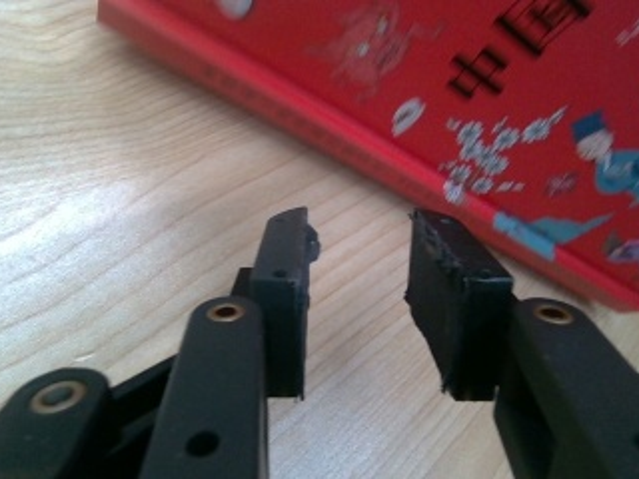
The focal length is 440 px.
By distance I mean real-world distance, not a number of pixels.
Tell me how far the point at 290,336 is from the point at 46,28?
0.11 metres

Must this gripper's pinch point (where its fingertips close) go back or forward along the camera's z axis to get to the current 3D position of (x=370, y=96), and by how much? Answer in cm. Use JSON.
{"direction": "forward", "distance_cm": 1.8}

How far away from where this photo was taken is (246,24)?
0.12 metres

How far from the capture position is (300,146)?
15.0cm

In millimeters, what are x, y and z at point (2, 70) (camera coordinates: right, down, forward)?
(-79, -42, 107)

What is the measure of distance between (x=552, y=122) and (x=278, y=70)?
83 mm

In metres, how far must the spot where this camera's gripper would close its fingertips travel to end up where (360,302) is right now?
0.04

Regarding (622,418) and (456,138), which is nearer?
(622,418)

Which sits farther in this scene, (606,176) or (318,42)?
(606,176)

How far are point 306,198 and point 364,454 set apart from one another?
3.19 inches

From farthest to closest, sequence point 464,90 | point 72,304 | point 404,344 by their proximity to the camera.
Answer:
point 404,344
point 464,90
point 72,304

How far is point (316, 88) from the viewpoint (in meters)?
0.13

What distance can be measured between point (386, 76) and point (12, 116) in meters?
0.10

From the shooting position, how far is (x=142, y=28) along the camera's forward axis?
110 mm

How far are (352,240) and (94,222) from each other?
0.261 feet

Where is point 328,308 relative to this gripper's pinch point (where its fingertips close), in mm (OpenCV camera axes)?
(-7, 20, 25)

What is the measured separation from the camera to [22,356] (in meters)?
0.09

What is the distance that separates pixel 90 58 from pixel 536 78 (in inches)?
4.86

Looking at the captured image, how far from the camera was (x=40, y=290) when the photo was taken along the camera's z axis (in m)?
0.10

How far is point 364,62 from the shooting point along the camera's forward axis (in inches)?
4.78

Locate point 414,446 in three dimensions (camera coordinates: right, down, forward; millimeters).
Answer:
(30, 66, 138)

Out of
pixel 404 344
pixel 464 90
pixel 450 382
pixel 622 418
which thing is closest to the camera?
pixel 622 418

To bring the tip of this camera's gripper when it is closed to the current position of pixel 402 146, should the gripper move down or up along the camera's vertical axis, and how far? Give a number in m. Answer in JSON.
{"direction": "up", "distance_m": 0.033}

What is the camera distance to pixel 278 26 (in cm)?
11.5

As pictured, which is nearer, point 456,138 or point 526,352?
point 526,352

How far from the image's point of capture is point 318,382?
12.7 cm

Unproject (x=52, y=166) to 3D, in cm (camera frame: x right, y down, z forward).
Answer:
(-6.6, -1.8, 10.6)
